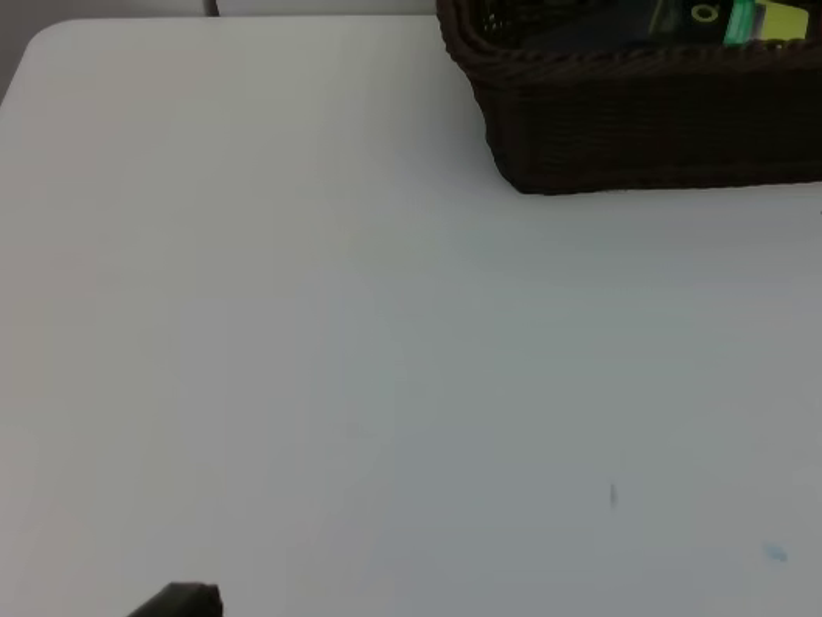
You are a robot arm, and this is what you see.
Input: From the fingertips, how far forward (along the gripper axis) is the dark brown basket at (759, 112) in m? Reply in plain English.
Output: Around 0.398 m to go.
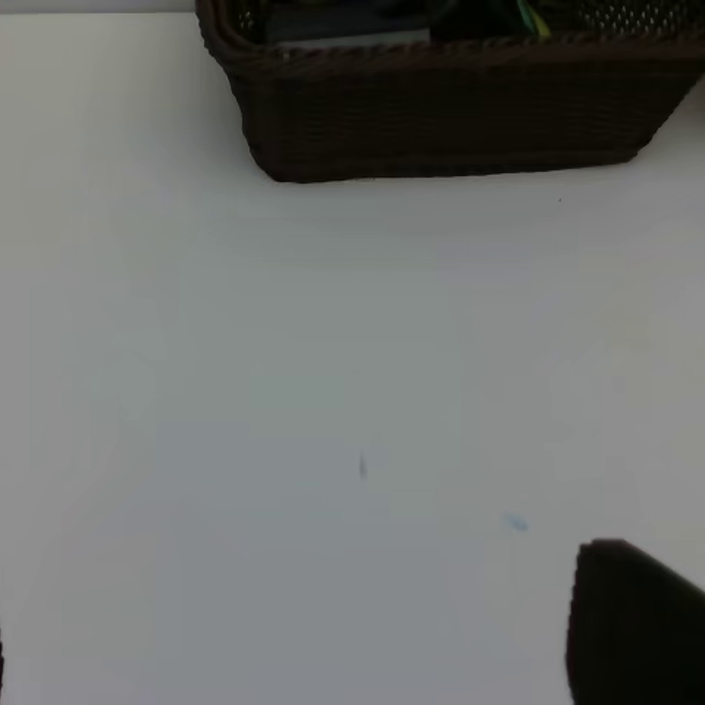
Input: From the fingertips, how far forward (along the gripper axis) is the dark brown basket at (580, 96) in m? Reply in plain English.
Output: Around 0.398 m to go.
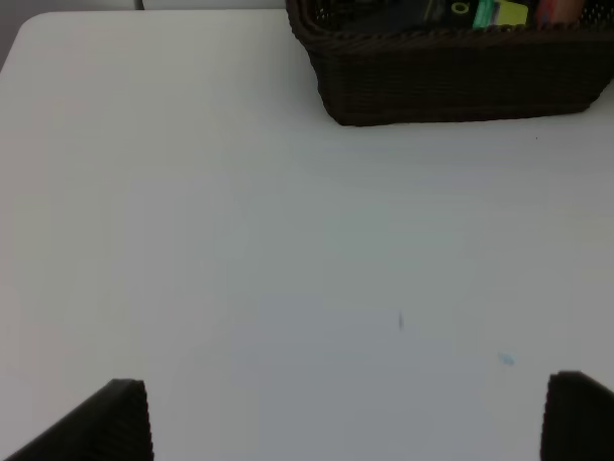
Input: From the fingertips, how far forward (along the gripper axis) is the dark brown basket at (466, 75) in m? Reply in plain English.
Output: Around 0.398 m to go.
